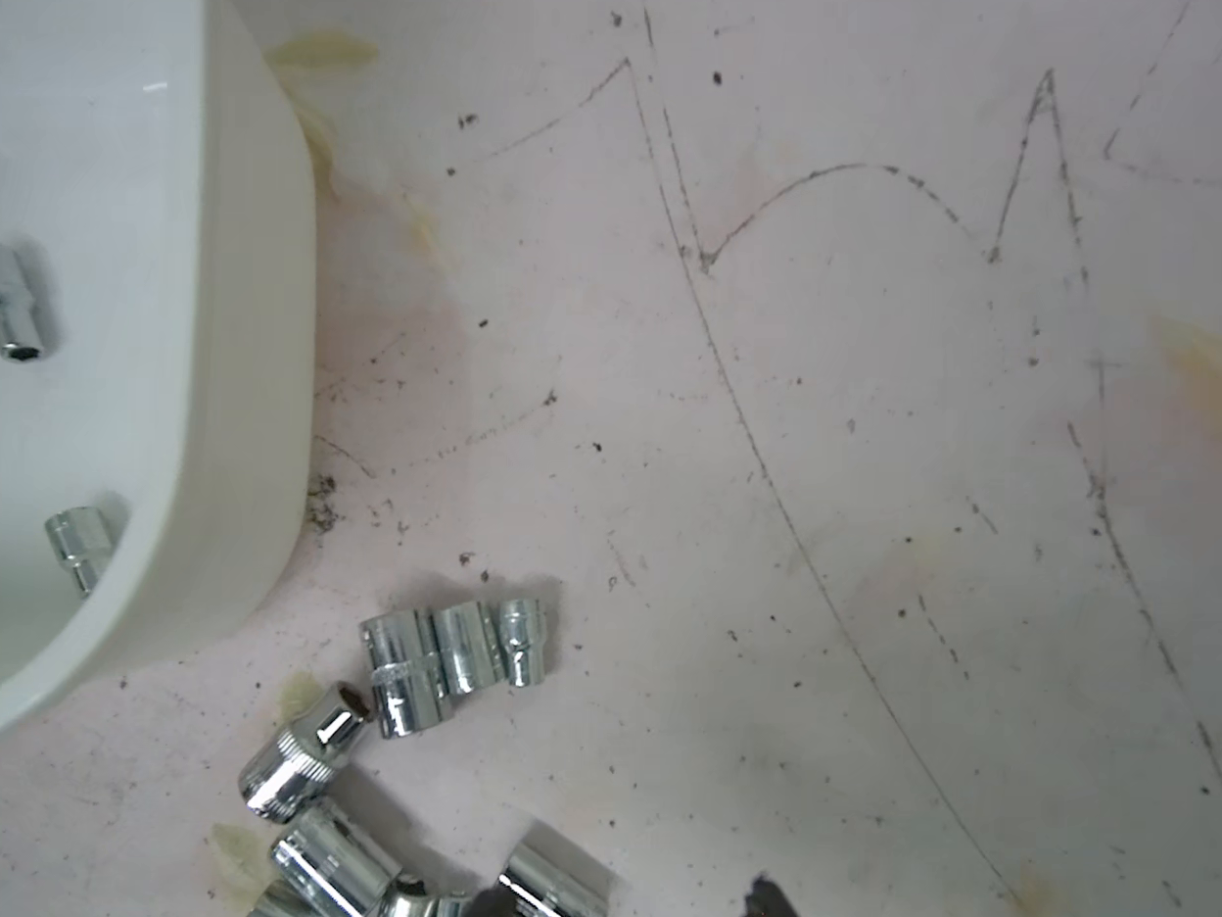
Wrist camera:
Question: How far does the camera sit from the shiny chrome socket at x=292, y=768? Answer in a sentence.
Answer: That's 14.6 cm.

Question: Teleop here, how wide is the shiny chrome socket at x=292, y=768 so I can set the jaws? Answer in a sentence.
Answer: I'd put it at 1.5 cm.

